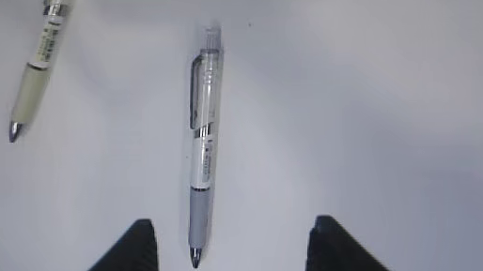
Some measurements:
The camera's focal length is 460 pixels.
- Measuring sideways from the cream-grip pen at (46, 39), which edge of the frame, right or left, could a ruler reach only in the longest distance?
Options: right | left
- right
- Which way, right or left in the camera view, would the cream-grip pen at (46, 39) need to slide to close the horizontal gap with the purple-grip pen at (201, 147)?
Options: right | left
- right
